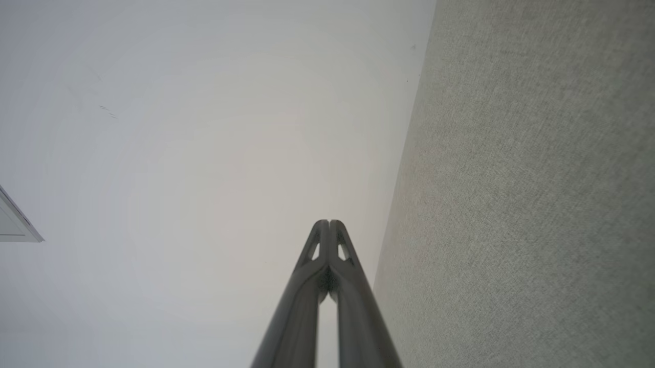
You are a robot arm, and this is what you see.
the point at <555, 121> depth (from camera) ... 131 millimetres.
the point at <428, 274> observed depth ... 275 millimetres.
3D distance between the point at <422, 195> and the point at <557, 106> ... 177 millimetres.
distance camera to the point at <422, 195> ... 298 millimetres.
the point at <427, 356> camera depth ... 279 millimetres.
